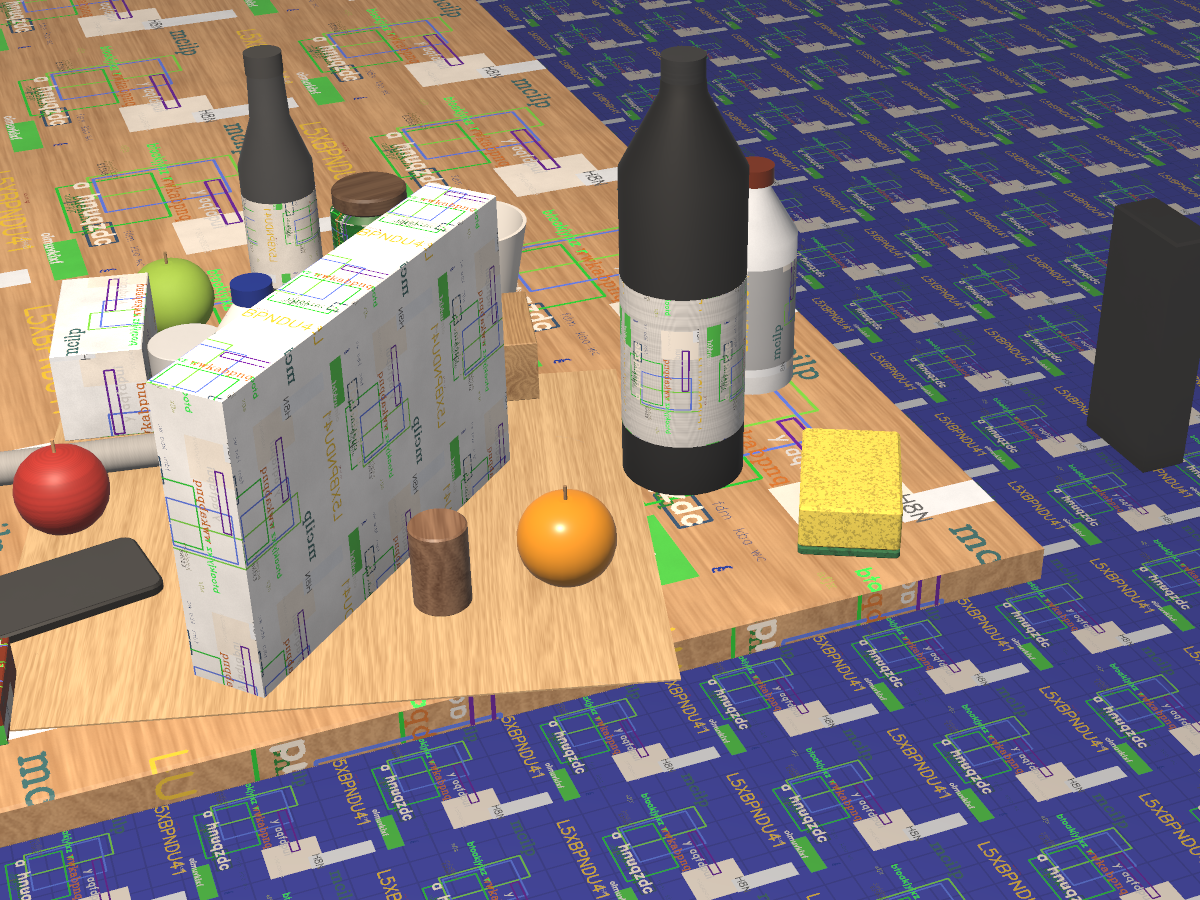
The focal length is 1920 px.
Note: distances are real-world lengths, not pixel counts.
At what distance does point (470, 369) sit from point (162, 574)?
0.820ft

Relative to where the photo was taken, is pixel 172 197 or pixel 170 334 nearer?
pixel 170 334

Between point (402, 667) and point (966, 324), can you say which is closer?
point (402, 667)

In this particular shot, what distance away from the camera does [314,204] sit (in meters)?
1.554

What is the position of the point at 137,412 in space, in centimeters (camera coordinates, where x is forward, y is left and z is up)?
(144.0, 34.8, 2.8)

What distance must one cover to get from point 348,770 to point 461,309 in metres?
1.308

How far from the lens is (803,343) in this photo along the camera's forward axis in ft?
5.096

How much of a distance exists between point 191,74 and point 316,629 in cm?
107.4

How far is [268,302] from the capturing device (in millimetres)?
1167

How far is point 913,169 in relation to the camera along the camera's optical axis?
160.43 inches

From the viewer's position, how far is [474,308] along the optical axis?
1.305m

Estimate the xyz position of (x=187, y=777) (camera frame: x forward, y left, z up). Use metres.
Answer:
(1.134, 0.244, -0.194)

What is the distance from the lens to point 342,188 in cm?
154.7

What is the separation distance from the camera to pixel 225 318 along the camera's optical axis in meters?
1.376

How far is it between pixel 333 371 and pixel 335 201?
1.344 ft

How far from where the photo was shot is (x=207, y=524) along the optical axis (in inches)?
44.17

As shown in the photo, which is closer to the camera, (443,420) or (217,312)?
(443,420)
